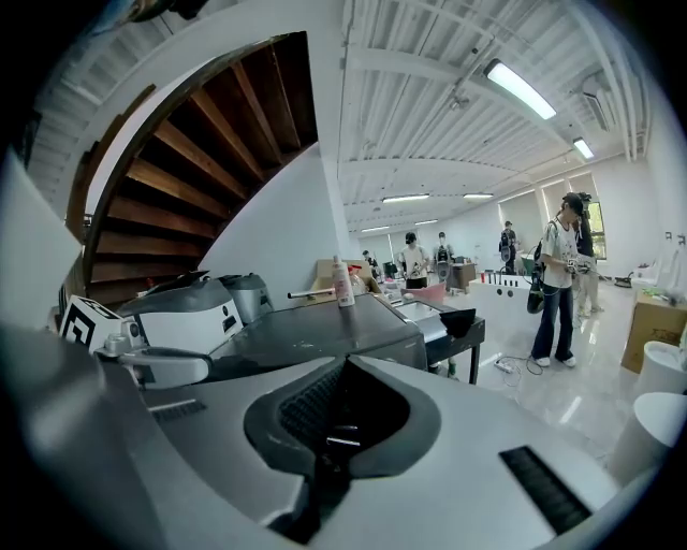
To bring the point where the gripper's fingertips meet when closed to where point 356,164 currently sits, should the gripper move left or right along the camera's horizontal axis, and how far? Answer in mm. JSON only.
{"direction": "right", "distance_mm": 150}

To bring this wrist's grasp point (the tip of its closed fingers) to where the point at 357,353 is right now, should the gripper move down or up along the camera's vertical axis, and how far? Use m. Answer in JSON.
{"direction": "down", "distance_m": 0.100}

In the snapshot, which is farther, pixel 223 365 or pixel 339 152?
pixel 339 152

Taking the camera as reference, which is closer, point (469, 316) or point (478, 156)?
point (469, 316)

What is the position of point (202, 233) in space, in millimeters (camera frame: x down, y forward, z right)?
(-428, 1278, -1461)

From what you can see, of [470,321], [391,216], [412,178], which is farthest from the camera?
[391,216]

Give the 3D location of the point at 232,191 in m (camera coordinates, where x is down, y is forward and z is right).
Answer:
(-0.808, 1.254, -1.103)

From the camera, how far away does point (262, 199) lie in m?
1.548

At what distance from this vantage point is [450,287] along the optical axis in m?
3.966

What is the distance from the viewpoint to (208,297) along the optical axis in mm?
596

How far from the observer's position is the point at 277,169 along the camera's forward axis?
4.930 ft

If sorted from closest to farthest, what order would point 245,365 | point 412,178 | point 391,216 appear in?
point 245,365 < point 412,178 < point 391,216

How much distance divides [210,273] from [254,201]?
949 millimetres

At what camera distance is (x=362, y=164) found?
2272 mm

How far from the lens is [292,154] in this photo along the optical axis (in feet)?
4.931

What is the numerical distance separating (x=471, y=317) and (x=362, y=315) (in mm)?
749

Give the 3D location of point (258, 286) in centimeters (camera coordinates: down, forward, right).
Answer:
(8.8, 130.6, -78.1)

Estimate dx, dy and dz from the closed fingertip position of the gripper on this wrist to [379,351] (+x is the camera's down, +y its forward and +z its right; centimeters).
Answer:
(9.9, 19.9, 7.0)

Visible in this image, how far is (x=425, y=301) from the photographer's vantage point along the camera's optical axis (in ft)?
4.707

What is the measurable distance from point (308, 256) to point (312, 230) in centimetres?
28.5

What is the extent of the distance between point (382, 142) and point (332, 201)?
1196 millimetres

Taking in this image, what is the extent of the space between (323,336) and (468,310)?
924 mm

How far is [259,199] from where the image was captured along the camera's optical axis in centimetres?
154.0

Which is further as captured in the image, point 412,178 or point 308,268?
point 412,178

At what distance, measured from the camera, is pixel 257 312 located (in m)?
1.206

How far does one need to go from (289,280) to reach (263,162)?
4.271 ft

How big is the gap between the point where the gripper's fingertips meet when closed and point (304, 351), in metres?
0.275
